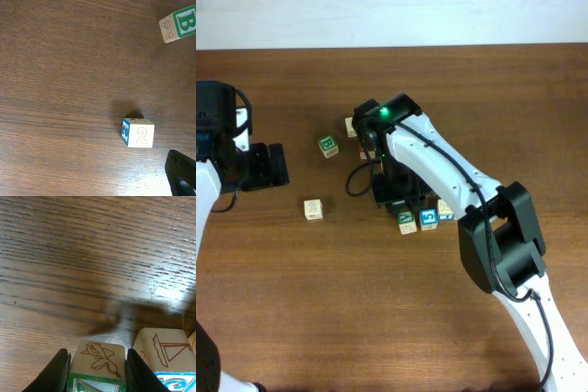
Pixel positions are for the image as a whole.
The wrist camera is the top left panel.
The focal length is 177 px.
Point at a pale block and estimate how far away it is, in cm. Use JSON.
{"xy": [138, 133], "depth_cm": 21.1}
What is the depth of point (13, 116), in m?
0.23
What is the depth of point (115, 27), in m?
0.23
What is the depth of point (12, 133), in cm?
23.5
